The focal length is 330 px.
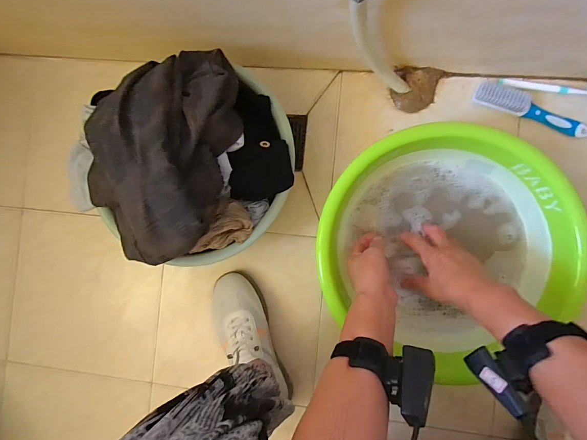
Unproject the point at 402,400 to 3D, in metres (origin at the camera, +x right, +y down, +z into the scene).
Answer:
(0.107, 0.176, 0.316)

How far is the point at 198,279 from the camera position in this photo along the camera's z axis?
2.014 ft

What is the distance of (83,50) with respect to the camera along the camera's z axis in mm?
571

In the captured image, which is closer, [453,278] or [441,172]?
[453,278]

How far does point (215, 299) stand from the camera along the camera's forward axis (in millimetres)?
572

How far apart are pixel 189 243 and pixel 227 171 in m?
0.104

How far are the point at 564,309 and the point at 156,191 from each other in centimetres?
52.7

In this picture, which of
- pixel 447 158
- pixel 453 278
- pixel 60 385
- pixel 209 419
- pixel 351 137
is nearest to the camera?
pixel 209 419

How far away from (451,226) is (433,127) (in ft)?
0.522

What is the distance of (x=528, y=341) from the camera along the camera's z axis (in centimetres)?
31.9

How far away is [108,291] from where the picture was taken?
0.646m

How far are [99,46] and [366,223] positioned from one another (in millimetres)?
539

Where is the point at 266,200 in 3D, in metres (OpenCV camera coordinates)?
(-0.040, -0.030, 0.491)

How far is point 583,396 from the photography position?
10.47 inches

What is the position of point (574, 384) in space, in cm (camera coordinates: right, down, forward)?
(24.1, 14.1, 27.5)

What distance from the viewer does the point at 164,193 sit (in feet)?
1.170

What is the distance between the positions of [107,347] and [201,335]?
18.5 centimetres

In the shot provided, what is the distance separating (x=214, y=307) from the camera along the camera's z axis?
0.574 meters

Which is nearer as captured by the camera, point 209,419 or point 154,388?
point 209,419

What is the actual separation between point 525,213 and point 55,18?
789 millimetres

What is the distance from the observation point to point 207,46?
530 mm

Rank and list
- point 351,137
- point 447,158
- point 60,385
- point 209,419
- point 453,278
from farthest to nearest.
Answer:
point 60,385
point 351,137
point 447,158
point 453,278
point 209,419

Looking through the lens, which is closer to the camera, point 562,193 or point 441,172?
point 562,193
